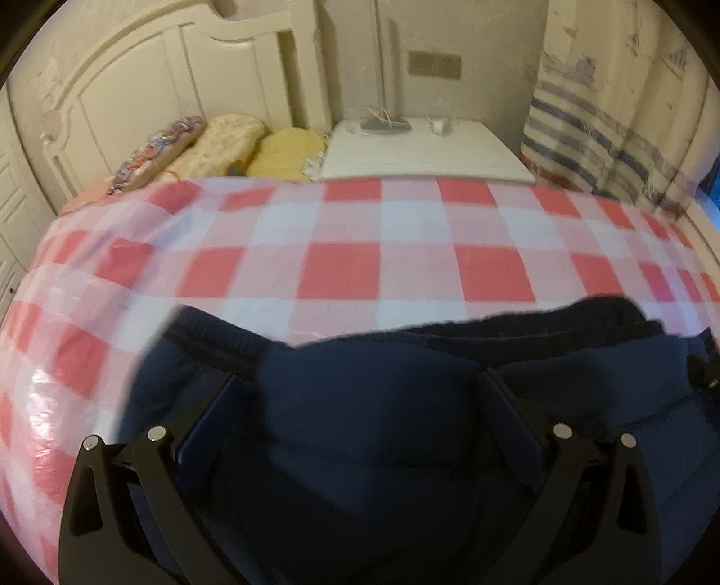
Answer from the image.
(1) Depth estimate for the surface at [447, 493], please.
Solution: 88 millimeters from the camera.
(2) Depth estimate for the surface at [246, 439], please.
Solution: 105 millimeters from the camera.
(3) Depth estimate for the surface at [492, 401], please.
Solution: 95 millimeters from the camera.
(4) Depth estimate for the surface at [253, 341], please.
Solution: 134 millimeters from the camera.
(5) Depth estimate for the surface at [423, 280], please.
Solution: 184 millimeters from the camera.
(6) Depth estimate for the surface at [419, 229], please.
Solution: 215 millimeters from the camera.
